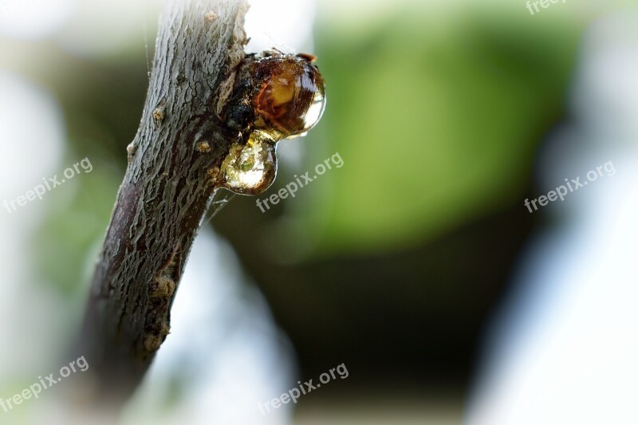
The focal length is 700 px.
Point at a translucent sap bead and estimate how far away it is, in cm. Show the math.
Position in the image: (288, 95)
Edge pixels: (288, 55), (288, 138)
Size in the image = 138 - 55 = 83 px
Actual size ~ 1.1 cm
Depth = focal length * actual size / size in the image = 700 * 1.1 / 83 = 9.3 cm
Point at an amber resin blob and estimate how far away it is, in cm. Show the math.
Position in the image: (270, 116)
Edge pixels: (234, 191), (302, 54)
Size in the image = sqrt((302 - 234)**2 + (191 - 54)**2) = 153 px
Actual size ~ 2.0 cm
Depth = focal length * actual size / size in the image = 700 * 2.0 / 153 = 9.2 cm
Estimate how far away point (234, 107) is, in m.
0.091
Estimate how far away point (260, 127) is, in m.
0.092
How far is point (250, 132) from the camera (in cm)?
9.3
